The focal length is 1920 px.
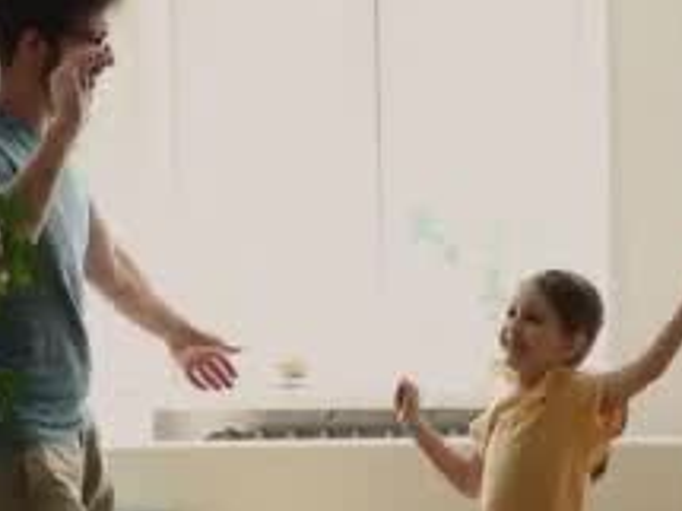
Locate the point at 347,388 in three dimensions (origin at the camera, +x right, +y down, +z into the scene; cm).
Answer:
(2, 37, 528)

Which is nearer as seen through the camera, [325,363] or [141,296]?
[141,296]

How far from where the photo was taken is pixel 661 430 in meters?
4.95

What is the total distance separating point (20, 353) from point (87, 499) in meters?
0.36

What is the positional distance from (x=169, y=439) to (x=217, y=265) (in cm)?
60

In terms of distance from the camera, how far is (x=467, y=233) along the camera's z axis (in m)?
5.47

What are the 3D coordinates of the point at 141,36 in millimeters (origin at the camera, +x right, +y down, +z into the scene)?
(-535, -587, 5191)

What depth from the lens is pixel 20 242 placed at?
1.94 meters

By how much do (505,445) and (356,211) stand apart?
90.9 inches

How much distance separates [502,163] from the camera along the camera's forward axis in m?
5.46

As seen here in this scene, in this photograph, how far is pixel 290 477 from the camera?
4.45m

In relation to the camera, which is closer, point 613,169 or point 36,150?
point 36,150

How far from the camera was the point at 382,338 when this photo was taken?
5.47m

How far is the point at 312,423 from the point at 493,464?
1909 mm

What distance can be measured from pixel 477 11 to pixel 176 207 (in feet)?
3.34

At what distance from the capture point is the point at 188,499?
4.46m

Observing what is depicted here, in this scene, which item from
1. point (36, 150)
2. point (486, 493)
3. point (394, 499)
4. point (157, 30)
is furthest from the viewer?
point (157, 30)

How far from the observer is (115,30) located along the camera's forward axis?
5.21 metres

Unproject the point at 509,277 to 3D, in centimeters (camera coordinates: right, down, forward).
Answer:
(48, 6, 544)

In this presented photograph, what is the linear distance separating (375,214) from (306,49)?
0.51m

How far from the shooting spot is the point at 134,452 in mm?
4485

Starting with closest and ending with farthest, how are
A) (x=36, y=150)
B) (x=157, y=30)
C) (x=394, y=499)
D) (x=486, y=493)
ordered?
1. (x=36, y=150)
2. (x=486, y=493)
3. (x=394, y=499)
4. (x=157, y=30)
